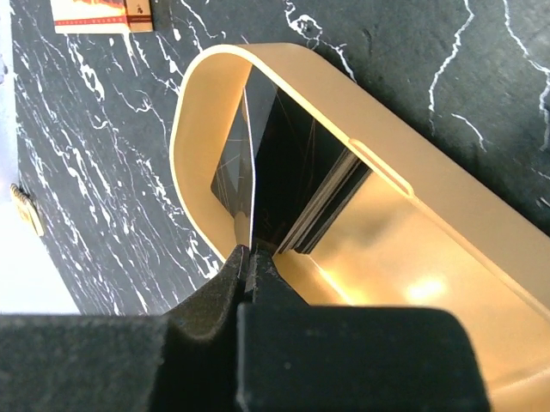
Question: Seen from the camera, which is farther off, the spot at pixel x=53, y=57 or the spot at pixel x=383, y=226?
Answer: The spot at pixel x=53, y=57 is further.

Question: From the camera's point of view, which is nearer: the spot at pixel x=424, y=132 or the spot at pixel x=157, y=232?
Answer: The spot at pixel x=424, y=132 is the nearer one.

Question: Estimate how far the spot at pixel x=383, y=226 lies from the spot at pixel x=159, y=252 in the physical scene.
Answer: Just about 25.2 cm.

